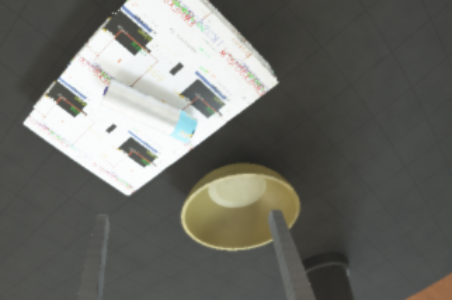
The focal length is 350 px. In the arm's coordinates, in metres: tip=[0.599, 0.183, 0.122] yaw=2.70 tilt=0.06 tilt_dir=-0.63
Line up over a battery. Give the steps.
Battery: pixel (149, 111)
Where the gripper would land: (188, 75)
Error right in the picture: about -0.026 m
Error up in the picture: about -0.019 m
Picture right, in the arm's axes = (cos(yaw), sin(yaw)) = (cos(2.70), sin(2.70)) = (-0.904, 0.427)
Picture up, in the arm's axes = (-sin(yaw), cos(yaw)) = (-0.427, -0.904)
Move = error right * picture right + error up * picture up = -0.026 * (-0.904, 0.427) + (-0.019) * (-0.427, -0.904) = (0.032, 0.006) m
Goal = tip + move = (0.599, 0.183) + (0.032, 0.006) = (0.631, 0.189) m
Length of the move = sqrt(0.032^2 + 0.006^2) = 0.033 m
Lined up to begin with (within 0.02 m)? 0.033 >= 0.02, so no
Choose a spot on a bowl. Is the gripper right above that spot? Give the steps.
Bowl: pixel (237, 206)
Where the gripper would land: (188, 75)
Error right in the picture: about 0.057 m
Error up in the picture: about -0.165 m
Picture right, in the arm's axes = (cos(yaw), sin(yaw)) = (cos(2.70), sin(2.70)) = (-0.904, 0.427)
Picture up, in the arm's axes = (-sin(yaw), cos(yaw)) = (-0.427, -0.904)
Move = error right * picture right + error up * picture up = 0.057 * (-0.904, 0.427) + (-0.165) * (-0.427, -0.904) = (0.019, 0.173) m
Goal = tip + move = (0.599, 0.183) + (0.019, 0.173) = (0.618, 0.356) m
Length of the move = sqrt(0.019^2 + 0.173^2) = 0.174 m
Lined up (within 0.02 m)? 0.174 >= 0.02, so no
